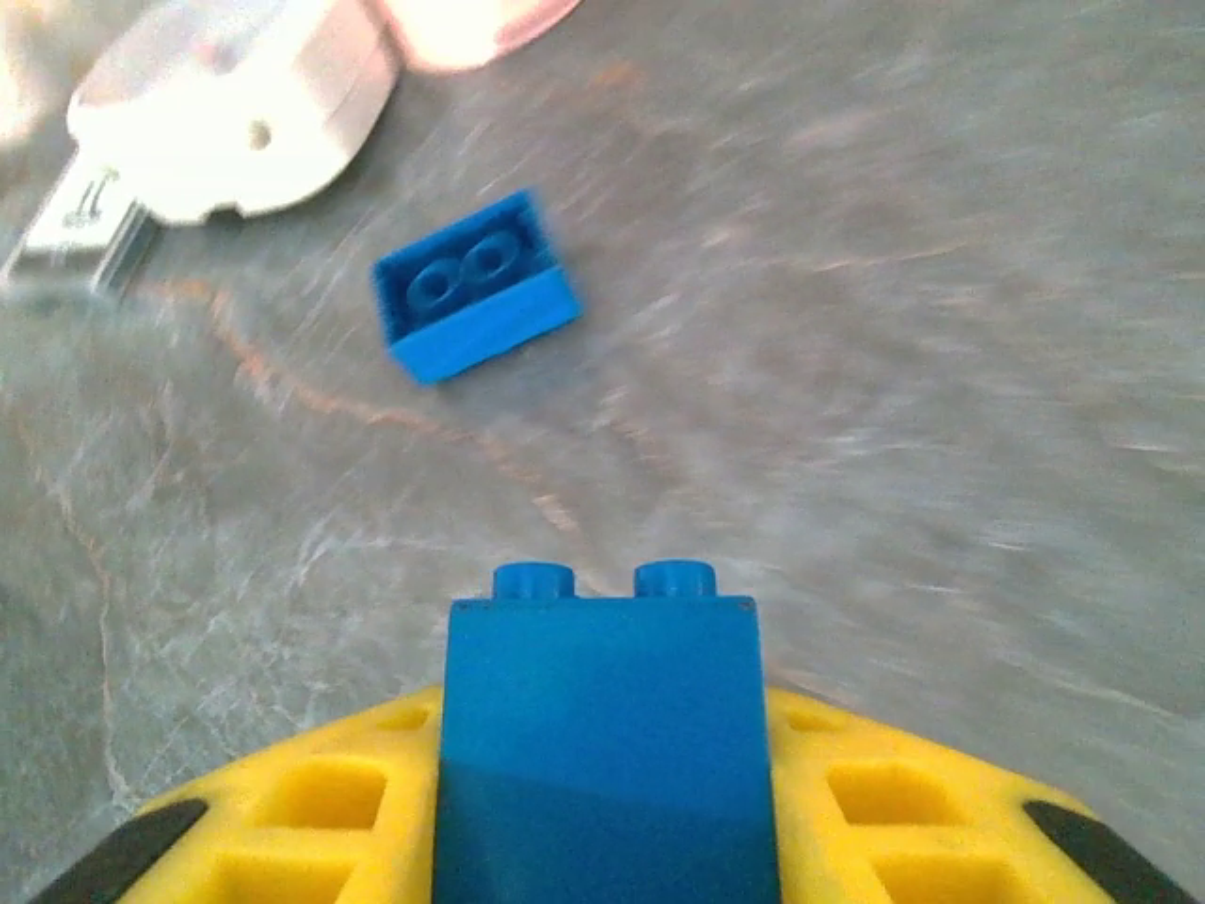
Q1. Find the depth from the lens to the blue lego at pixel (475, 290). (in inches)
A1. Roughly 8 inches

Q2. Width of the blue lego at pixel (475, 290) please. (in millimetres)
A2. Roughly 48 millimetres

